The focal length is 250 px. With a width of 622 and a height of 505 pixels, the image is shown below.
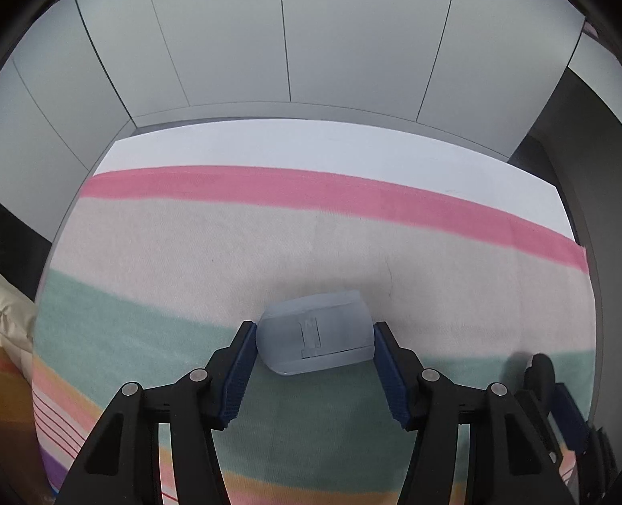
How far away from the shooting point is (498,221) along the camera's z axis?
5.79 inches

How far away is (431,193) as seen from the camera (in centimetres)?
15.6

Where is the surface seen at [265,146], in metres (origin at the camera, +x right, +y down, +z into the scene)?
(-0.035, -0.083, 0.176)

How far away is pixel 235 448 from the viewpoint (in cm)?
9.4

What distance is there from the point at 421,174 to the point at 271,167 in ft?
0.360

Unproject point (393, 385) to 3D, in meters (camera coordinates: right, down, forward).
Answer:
(0.029, 0.047, 0.075)

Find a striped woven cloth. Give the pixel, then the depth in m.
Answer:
[194,251], 0.141 m

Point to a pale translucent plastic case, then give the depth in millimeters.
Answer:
(316, 335), 105 millimeters

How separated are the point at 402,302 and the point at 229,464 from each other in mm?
132

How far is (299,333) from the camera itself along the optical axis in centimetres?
10.6

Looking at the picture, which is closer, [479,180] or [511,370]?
[511,370]

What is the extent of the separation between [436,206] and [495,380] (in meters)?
0.122

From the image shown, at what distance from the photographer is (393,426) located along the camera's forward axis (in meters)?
0.099

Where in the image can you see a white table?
(314,143)

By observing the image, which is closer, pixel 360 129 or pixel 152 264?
pixel 152 264

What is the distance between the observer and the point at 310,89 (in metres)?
0.736

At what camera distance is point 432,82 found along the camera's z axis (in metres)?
0.585

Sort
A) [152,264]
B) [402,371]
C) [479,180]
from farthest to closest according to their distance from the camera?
[479,180], [152,264], [402,371]

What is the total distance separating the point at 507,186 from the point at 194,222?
0.835 feet

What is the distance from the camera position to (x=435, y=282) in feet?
0.427
